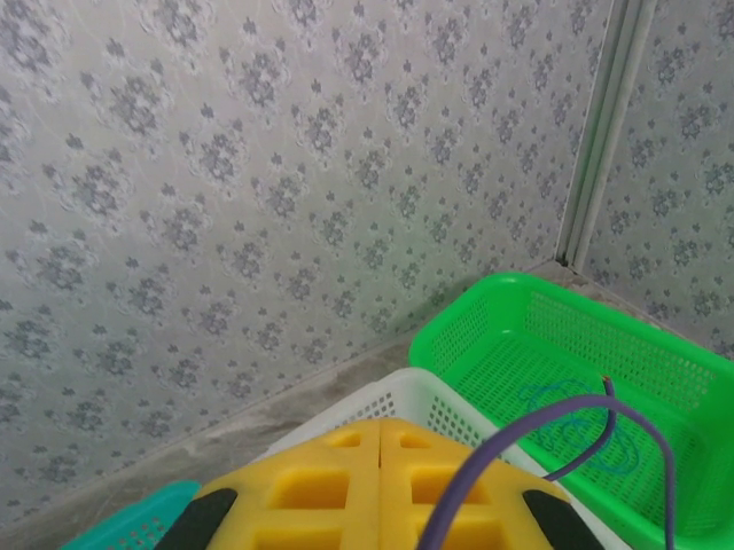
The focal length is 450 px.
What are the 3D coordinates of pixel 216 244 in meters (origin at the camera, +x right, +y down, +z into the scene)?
(-0.175, -0.035, 0.504)

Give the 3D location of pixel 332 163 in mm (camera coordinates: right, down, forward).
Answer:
(-48, -132, 529)

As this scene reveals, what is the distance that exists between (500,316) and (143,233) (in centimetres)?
51.1

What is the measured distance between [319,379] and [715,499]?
1.617 ft

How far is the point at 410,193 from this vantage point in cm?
61.5

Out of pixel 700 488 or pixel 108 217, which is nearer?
pixel 108 217

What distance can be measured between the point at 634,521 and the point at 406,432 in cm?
43.7

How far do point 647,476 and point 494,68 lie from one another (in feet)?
1.761

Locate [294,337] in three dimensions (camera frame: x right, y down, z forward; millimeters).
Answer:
(-111, 88, 639)

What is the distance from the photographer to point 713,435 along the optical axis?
54.3 centimetres

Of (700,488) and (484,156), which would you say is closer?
(700,488)

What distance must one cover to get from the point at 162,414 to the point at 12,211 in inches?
12.27

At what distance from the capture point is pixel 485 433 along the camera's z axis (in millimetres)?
476

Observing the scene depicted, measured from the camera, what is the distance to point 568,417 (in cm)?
59.1

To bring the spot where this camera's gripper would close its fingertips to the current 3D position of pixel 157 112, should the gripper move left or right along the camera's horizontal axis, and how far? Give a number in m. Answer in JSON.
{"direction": "left", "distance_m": 0.197}

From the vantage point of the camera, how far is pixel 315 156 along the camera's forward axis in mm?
513

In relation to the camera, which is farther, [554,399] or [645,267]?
[645,267]

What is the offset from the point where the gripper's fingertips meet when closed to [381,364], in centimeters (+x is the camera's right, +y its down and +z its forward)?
(1.2, 10.2, 59.7)

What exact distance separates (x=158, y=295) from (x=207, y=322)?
0.235 ft

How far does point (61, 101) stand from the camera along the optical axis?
0.366m

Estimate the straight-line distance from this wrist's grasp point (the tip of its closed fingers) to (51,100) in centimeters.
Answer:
41.7

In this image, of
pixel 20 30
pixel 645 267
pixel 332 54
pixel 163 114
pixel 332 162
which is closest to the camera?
pixel 20 30

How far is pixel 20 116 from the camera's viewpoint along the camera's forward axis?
1.173 ft

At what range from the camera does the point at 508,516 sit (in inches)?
2.26

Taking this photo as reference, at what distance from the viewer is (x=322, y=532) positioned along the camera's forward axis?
58 millimetres

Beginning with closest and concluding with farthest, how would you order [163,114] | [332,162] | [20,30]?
[20,30] < [163,114] < [332,162]

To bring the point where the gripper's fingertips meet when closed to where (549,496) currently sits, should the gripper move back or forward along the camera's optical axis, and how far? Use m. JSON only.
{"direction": "back", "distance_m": 0.031}
